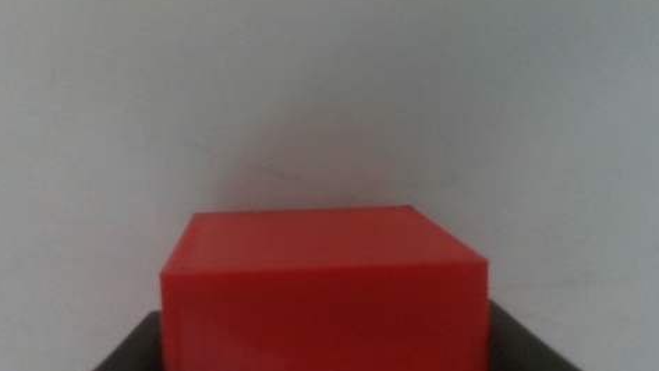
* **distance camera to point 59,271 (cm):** 14
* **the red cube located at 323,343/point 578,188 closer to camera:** red cube located at 323,343
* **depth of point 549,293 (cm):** 16
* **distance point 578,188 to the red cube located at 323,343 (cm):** 9
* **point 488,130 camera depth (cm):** 15
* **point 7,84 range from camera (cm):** 13
